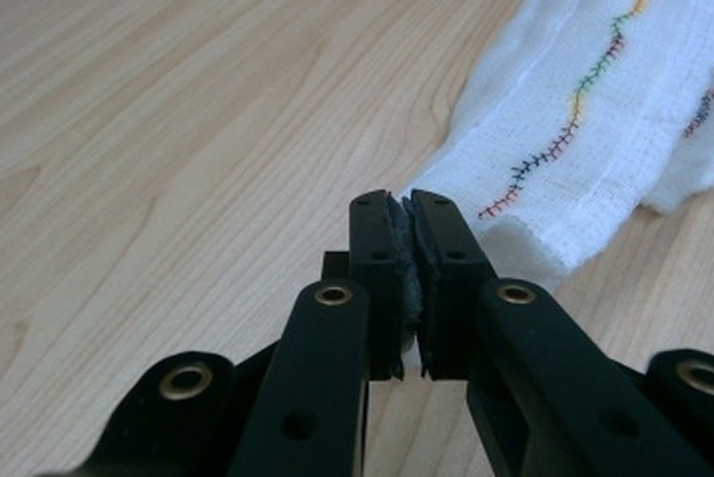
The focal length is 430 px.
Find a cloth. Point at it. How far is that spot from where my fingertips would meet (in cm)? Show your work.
Where the fingertips would meet: pixel (407, 247), depth ≈ 11.2 cm
Cloth: pixel (593, 74), depth ≈ 15.0 cm
Ahead = object depth − fingertip depth = 15.0 − 11.2 = 3.8 cm
Right of the fingertips ≈ 6.9 cm
Down from the fingertips ≈ -6.0 cm
Total distance = √(ahead² + right² + down²) = √(3.8² + 6.9² + (-6.0)²) = 9.9 cm
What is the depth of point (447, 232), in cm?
9.2
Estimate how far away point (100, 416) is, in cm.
13.9
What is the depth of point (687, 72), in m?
0.148
